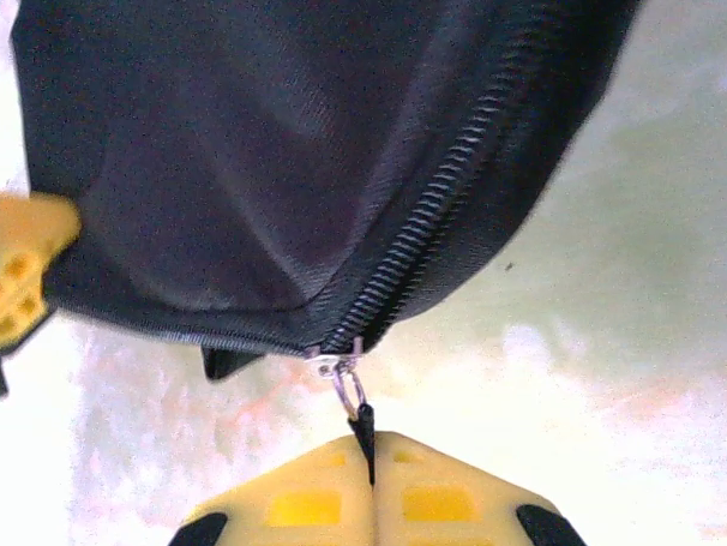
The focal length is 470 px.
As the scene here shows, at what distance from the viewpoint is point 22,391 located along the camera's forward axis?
31.0cm

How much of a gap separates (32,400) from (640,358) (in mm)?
347

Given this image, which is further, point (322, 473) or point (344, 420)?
point (344, 420)

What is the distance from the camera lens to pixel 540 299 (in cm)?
14.2

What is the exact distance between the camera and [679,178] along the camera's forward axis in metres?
0.12

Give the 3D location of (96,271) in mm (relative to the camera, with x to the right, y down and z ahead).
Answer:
(-107, 0, 186)

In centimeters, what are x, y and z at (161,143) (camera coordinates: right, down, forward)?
(-8.1, -5.2, 18.7)

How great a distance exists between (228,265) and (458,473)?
112 millimetres

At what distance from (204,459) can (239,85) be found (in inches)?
6.58

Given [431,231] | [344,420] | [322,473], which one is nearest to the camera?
[322,473]

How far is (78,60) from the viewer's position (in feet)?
0.70

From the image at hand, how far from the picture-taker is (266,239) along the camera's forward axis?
154 mm

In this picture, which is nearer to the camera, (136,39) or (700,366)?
(700,366)

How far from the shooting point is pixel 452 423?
157mm

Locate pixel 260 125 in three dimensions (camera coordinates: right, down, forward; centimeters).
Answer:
(-3.7, -5.3, 16.6)

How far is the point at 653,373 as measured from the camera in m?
0.13

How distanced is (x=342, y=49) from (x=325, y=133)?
0.03 meters

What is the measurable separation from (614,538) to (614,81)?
5.14 inches

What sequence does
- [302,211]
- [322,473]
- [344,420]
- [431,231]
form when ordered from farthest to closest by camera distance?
[344,420] → [302,211] → [431,231] → [322,473]

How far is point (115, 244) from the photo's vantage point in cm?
18.6

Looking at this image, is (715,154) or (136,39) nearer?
(715,154)

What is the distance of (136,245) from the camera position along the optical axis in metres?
0.18

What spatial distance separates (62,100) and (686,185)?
0.25 meters
